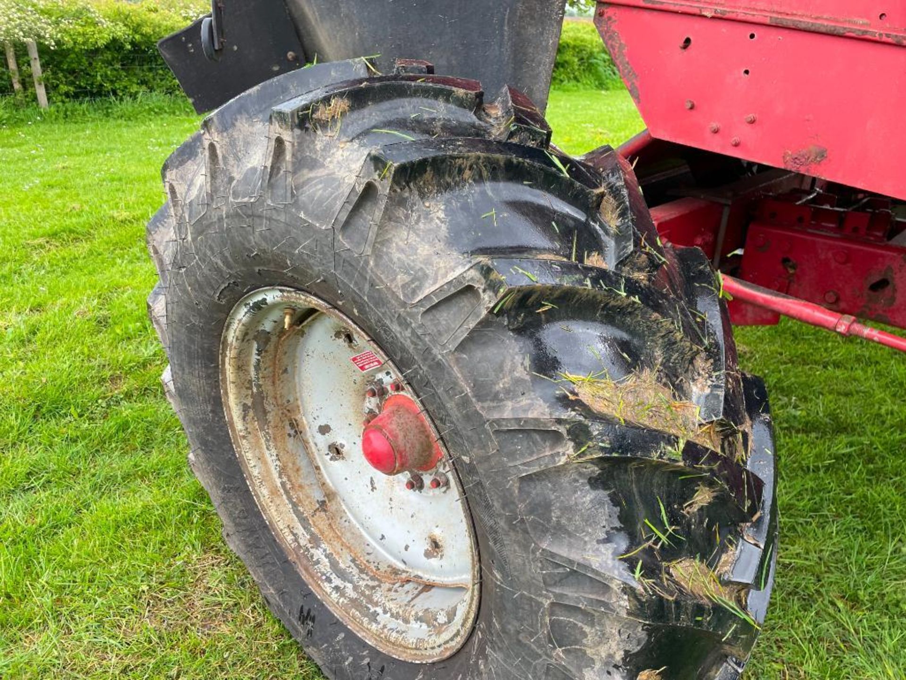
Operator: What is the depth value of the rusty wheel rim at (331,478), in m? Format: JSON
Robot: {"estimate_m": 2.07}
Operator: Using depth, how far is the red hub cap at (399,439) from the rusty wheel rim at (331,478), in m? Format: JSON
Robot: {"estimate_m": 0.35}
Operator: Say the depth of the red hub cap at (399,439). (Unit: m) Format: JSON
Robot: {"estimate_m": 1.75}
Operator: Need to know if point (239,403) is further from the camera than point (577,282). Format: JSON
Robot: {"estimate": true}
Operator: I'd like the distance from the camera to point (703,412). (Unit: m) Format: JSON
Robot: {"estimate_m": 1.54}
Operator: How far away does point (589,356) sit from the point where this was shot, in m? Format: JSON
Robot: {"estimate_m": 1.50}
